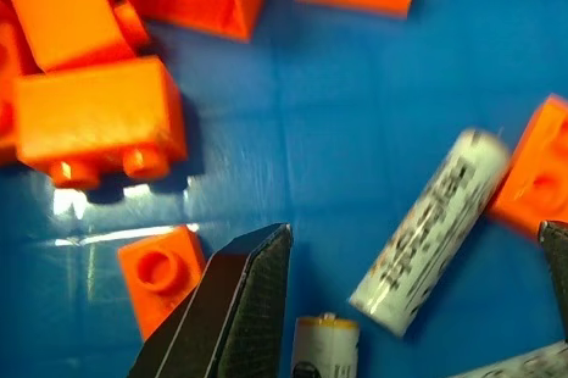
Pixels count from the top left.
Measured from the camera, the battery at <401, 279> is 10.3 cm away.
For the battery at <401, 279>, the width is 1.3 cm.
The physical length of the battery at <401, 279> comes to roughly 4.9 cm.
